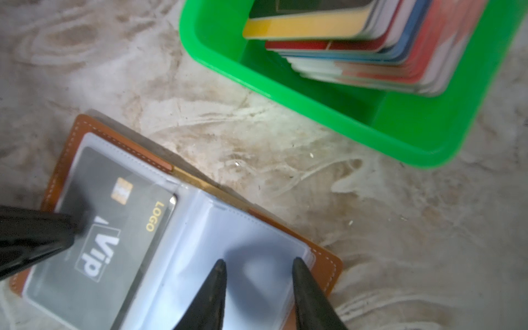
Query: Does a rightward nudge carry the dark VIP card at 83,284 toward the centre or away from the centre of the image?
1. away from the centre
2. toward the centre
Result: 2
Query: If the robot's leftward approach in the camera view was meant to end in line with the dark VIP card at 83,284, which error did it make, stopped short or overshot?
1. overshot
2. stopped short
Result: 2
